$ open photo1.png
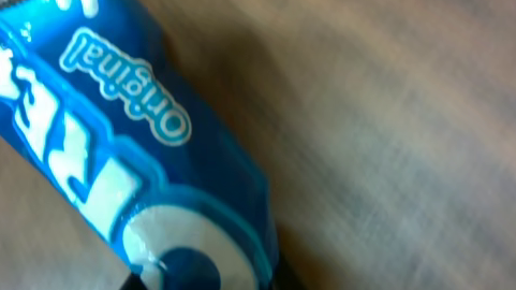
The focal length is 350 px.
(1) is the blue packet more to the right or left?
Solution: left
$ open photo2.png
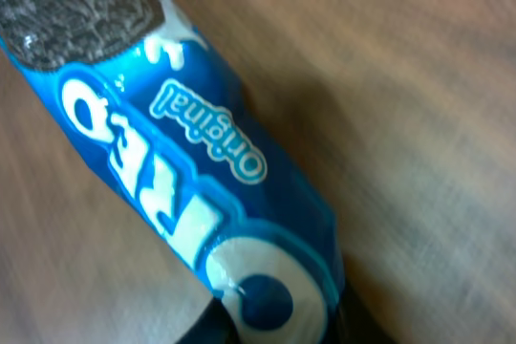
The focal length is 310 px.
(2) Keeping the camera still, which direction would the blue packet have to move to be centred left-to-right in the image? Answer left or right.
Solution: right
